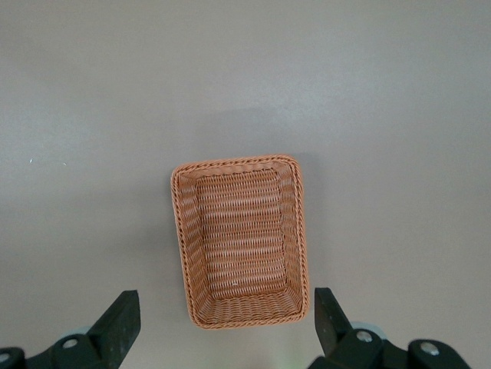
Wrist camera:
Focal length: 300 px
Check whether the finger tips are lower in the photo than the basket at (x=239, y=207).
yes
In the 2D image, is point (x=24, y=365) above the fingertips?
no
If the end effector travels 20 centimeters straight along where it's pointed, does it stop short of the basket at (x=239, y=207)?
yes
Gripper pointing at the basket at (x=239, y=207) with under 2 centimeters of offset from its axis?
no
